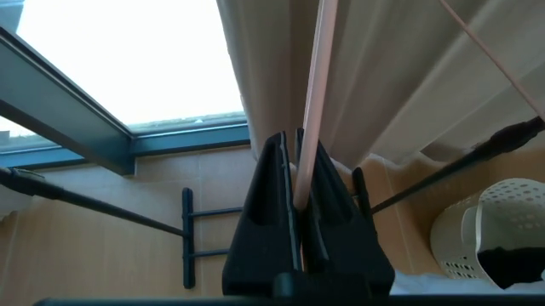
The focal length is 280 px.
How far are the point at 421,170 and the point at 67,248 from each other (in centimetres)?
154.8

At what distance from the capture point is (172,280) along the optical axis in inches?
42.84

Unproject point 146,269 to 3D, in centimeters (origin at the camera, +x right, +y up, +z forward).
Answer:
(-50.2, -46.6, 111.1)

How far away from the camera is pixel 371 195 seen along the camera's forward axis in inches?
46.11

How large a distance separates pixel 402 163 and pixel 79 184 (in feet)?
4.755

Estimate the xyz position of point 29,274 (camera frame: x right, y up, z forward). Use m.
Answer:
(-0.989, -0.494, 1.126)

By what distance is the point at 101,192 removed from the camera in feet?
4.108

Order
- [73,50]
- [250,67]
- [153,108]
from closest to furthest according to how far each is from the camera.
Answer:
[250,67] < [73,50] < [153,108]

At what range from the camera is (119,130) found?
1191 mm

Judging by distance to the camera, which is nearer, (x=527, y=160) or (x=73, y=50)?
(x=73, y=50)

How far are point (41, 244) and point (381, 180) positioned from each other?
1.485m

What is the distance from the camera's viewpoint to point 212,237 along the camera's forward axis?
3.738ft

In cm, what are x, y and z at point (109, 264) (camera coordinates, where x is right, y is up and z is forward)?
(-65.9, -45.5, 112.4)

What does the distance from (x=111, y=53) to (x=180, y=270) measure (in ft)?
2.713

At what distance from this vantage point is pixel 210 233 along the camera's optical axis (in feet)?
3.764

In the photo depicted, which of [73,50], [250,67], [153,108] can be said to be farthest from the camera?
[153,108]

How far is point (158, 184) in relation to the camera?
1.251 m

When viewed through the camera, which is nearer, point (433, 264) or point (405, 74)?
point (405, 74)

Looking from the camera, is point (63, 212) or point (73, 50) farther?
point (63, 212)

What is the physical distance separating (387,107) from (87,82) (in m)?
0.968

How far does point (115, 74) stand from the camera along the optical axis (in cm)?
92.9

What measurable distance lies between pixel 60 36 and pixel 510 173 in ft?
5.588

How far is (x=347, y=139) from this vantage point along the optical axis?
0.944m
